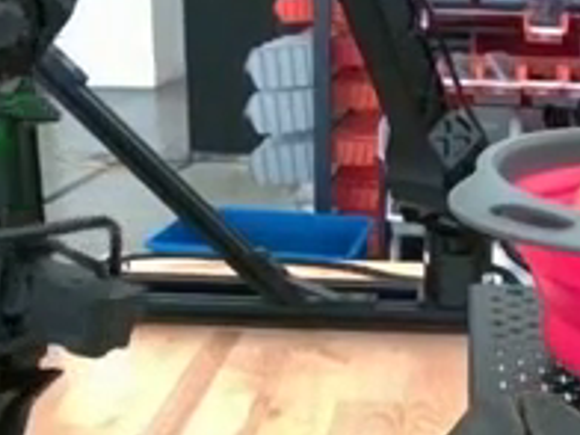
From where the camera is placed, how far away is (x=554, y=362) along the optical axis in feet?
1.243

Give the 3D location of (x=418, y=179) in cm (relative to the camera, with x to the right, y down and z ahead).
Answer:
(10.1, -2.9, 72.6)

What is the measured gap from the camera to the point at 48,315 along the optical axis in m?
0.480

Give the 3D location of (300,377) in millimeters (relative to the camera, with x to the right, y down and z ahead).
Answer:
(10, 117, 695)

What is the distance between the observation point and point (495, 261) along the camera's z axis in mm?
784

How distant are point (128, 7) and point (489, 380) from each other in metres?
5.235

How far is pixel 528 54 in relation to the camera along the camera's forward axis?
235.1 centimetres

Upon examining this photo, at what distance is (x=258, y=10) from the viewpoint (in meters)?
4.685

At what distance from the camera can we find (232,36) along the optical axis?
4777mm

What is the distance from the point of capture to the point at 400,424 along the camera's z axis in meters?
0.621

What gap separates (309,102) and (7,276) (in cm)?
242.9

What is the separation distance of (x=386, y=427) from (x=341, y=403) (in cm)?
4.6

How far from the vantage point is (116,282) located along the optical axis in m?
0.495

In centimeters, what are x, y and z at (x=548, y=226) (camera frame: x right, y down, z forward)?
(8.1, 0.3, 29.0)

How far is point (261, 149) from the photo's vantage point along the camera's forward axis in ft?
9.915

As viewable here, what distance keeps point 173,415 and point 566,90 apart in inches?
70.98

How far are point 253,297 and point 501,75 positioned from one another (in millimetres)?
1679
